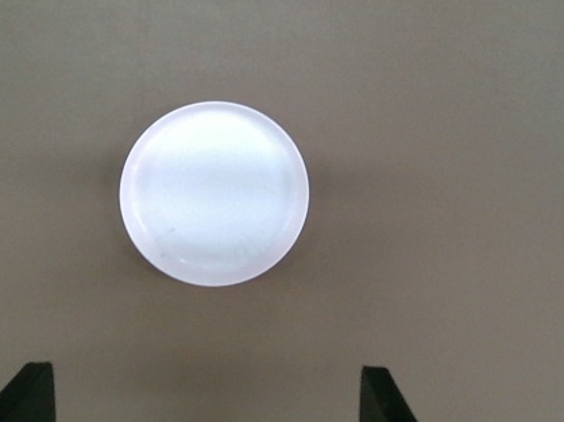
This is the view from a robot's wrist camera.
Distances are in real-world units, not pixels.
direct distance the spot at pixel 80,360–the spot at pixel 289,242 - 26 centimeters
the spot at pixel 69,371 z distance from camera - 55 centimeters
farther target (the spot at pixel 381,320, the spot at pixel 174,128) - the spot at pixel 381,320
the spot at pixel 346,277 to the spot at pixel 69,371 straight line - 31 centimeters
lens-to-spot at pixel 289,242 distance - 53 centimeters
